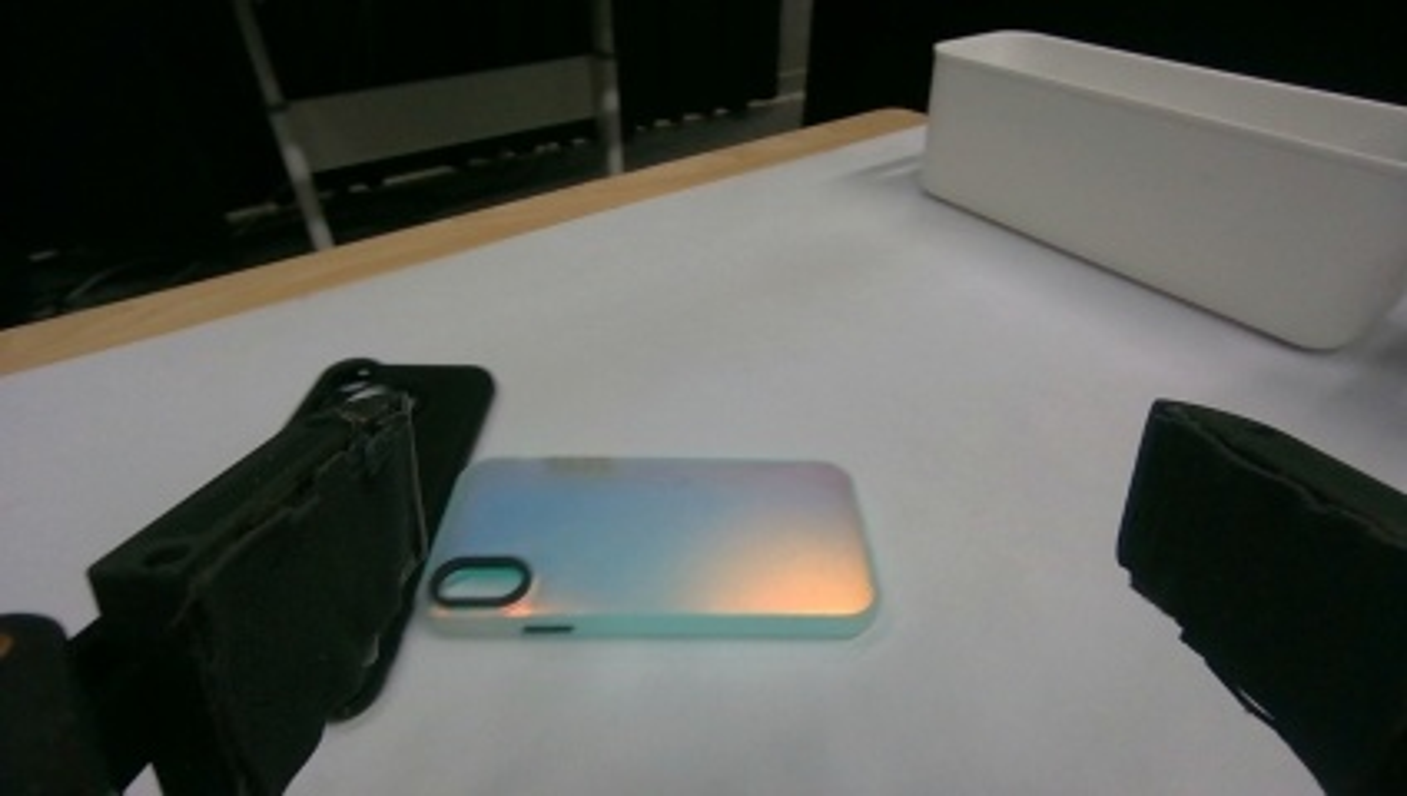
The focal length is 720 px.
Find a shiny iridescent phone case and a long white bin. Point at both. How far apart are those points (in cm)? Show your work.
Shiny iridescent phone case: at (592, 545), depth ≈ 24.2 cm
Long white bin: at (1212, 180), depth ≈ 35.1 cm
Offset in the image plane ≈ 32.8 cm
Depth offset = 35.1 − 24.2 = 10.9 cm
Distance = √(offset in the image plane² + depth offset²) = √(32.8² + 10.9²) = 34.6 cm
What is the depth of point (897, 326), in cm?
36.9
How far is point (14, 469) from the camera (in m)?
0.279
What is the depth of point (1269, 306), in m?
0.355
